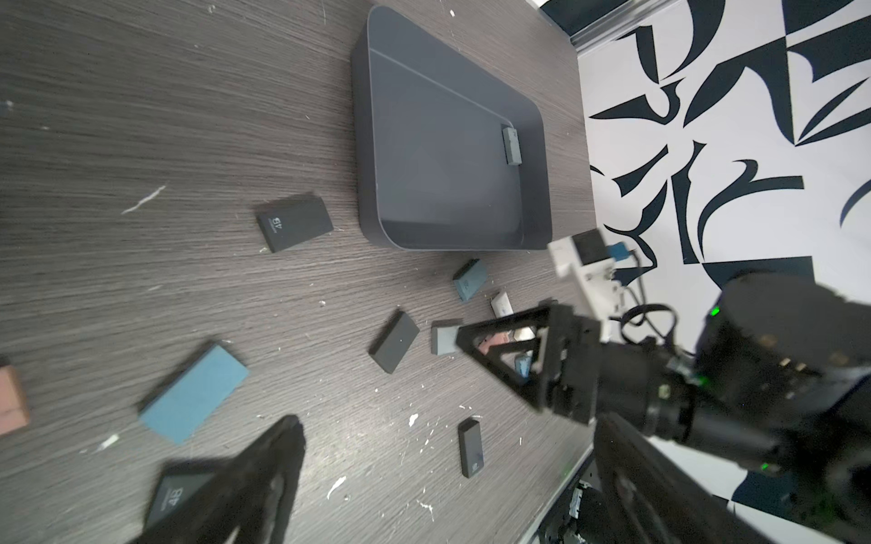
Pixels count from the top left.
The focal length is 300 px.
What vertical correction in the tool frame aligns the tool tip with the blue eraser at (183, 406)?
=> 5.3 centimetres down.
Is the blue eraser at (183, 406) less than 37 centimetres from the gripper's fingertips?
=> Yes.
